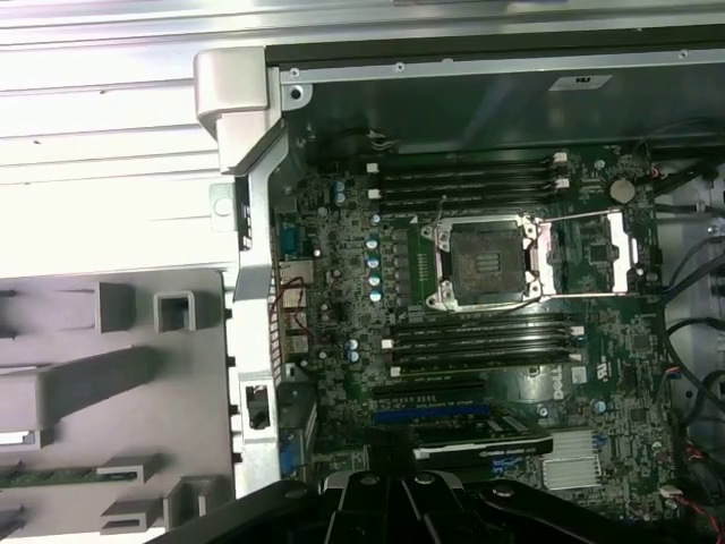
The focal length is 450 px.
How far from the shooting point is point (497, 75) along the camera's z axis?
0.713 feet

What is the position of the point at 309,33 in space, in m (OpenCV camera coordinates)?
(-0.045, -0.211, 0.384)

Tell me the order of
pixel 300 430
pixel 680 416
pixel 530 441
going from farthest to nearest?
pixel 680 416 → pixel 530 441 → pixel 300 430

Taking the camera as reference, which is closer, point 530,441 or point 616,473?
point 530,441

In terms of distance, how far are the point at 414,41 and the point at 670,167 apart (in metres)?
0.294

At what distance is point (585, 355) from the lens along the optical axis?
36.0 cm

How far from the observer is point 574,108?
29.1cm

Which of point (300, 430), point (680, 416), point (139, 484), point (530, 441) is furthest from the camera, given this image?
point (680, 416)

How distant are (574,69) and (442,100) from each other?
6.9 cm

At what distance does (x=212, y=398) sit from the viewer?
36.5 cm

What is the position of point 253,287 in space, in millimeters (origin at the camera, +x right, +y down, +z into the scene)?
(-51, 5, 211)

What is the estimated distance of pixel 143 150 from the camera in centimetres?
37.7

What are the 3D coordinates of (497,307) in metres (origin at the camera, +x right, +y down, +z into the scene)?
(0.108, 0.024, 0.358)

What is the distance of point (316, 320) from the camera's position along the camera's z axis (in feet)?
1.162

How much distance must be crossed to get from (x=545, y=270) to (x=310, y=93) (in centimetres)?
23.3

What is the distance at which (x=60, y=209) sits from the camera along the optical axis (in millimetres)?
373

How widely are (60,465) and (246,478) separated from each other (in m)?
0.256

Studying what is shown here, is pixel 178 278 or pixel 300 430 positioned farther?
pixel 178 278

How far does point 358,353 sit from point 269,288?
0.527 ft

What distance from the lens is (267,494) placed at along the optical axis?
0.107 meters

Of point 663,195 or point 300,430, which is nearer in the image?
point 300,430

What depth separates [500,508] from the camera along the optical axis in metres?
0.104

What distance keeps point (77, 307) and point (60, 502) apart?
158 mm
